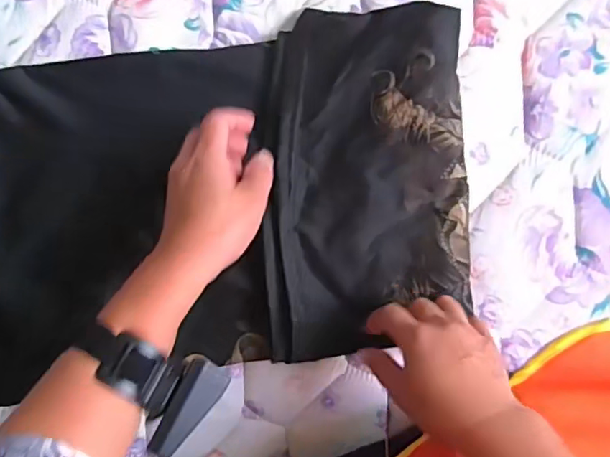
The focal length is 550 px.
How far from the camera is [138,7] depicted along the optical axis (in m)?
0.482

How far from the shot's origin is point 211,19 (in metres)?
0.489

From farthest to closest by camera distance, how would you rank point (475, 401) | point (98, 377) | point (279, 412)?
point (279, 412) → point (475, 401) → point (98, 377)

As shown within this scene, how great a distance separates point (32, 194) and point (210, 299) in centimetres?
17.2

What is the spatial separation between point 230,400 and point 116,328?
0.190m

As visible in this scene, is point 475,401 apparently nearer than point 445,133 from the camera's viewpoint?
Yes

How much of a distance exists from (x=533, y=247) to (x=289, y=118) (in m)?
0.231

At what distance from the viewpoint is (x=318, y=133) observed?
0.458m

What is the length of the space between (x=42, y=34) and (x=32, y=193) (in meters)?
0.149

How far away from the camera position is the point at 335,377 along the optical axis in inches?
19.27

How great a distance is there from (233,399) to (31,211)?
0.237 meters

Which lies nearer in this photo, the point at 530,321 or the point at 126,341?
the point at 126,341

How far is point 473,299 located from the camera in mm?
490

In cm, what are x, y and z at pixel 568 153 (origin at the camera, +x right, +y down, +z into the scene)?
(21.7, -6.0, 49.2)

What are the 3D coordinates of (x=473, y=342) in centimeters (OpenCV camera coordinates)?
(12.0, 8.4, 40.6)

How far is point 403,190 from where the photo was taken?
0.461m

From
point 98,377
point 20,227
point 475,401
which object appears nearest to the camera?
point 98,377

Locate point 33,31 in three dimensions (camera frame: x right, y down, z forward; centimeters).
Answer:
(-24.1, -17.3, 48.2)

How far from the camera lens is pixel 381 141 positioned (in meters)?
0.452

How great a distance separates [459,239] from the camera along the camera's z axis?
1.529 ft

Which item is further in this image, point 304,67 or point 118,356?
point 304,67

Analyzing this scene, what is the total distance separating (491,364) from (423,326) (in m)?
0.054

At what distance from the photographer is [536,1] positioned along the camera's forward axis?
491 millimetres
